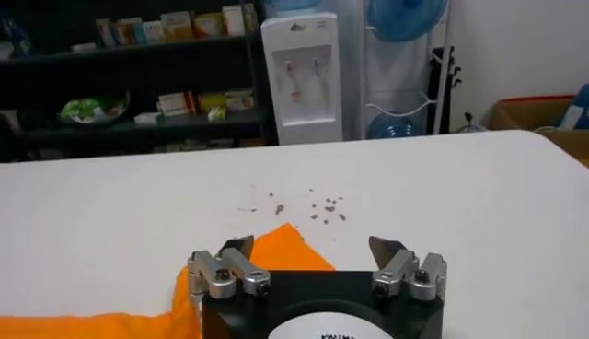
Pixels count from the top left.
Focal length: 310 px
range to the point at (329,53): 4.0 ft
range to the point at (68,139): 5.4 ft
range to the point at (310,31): 3.8 ft
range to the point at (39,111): 5.7 ft
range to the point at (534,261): 0.8 ft
